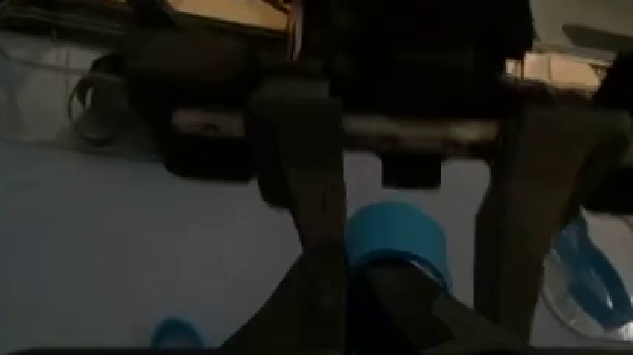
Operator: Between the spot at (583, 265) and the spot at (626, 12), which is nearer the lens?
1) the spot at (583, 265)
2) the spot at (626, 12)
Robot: 1
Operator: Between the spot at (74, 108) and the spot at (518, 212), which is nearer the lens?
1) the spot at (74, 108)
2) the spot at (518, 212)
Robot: 2
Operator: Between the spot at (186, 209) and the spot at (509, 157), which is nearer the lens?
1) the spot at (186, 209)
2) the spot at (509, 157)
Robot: 2
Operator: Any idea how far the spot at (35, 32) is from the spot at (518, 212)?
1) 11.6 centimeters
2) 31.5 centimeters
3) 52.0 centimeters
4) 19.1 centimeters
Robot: 3
